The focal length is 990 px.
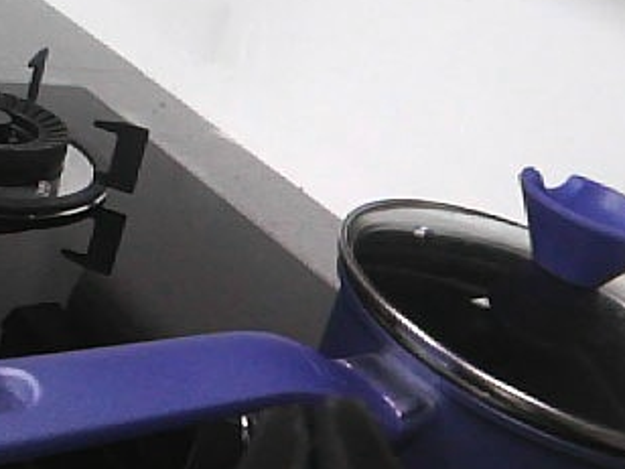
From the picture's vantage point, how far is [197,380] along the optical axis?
253mm

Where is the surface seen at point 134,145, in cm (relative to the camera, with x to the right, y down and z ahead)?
(-12.4, -6.3, 69.5)

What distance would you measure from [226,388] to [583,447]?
0.425 ft

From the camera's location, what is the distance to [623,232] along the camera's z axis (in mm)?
383

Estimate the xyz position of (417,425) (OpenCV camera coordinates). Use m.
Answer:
(0.034, 0.063, 0.329)

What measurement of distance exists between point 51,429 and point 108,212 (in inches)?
17.13

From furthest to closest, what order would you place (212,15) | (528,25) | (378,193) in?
1. (212,15)
2. (378,193)
3. (528,25)

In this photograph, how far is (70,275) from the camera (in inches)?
22.42

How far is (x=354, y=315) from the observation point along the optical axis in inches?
14.26

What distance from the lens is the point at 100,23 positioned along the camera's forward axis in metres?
0.981

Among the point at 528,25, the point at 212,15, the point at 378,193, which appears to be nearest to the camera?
the point at 528,25

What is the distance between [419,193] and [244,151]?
0.181 meters

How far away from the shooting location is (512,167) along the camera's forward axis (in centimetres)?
67.4

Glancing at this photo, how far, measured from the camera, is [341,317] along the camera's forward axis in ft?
1.226

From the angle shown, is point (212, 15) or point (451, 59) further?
point (212, 15)

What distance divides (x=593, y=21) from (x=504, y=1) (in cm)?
6.7

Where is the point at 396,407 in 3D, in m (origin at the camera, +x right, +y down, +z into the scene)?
(0.027, 0.055, 0.318)

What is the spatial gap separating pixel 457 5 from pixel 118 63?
38.1 cm

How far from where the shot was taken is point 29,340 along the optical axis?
0.503 meters

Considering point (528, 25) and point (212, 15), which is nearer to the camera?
point (528, 25)

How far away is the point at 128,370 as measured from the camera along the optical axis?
24.8 cm

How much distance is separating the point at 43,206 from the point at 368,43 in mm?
278
